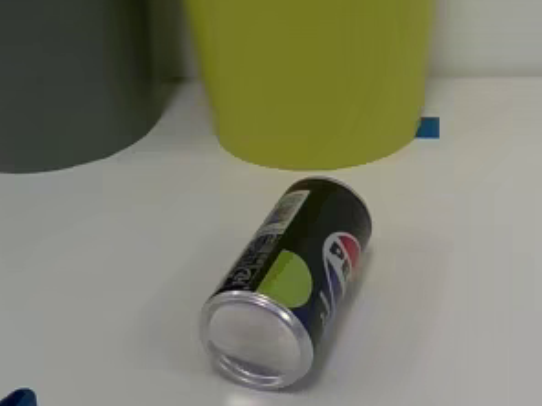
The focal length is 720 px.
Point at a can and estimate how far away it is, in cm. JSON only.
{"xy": [275, 309], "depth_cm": 29.5}
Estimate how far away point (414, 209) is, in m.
0.447
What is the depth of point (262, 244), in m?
0.330
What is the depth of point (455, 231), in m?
0.424
